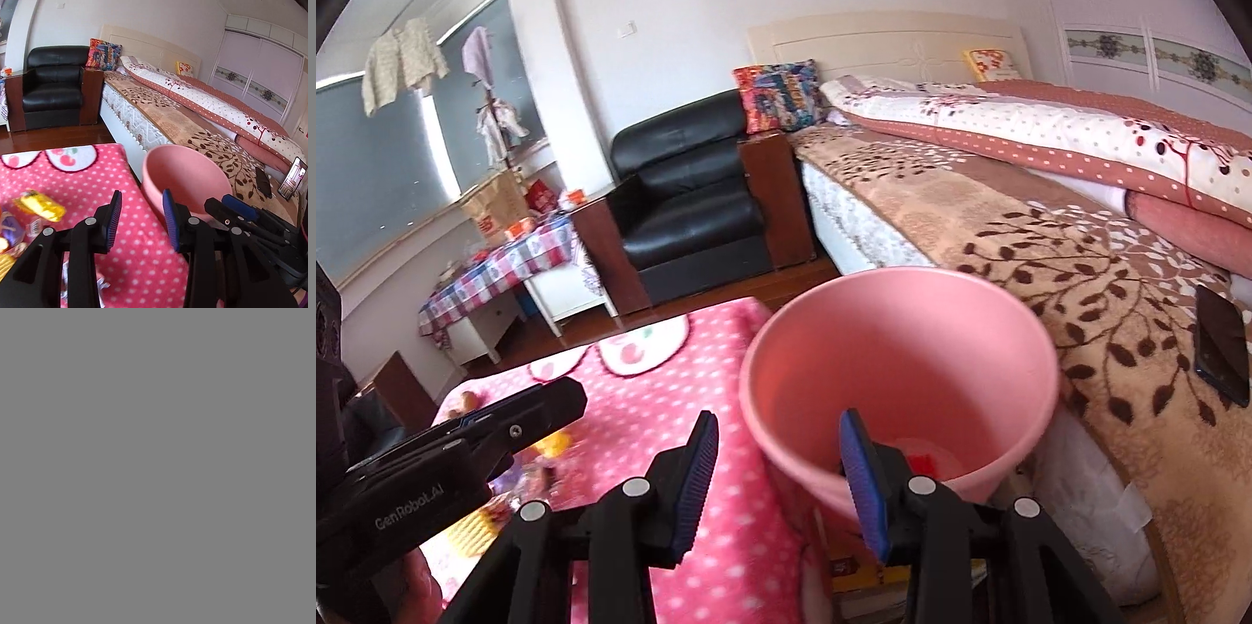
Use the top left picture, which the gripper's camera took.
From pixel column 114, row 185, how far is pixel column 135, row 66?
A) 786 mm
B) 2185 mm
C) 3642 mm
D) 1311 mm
D
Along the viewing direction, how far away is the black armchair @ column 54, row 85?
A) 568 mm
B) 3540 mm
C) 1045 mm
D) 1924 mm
C
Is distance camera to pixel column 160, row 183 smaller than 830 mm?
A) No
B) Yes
B
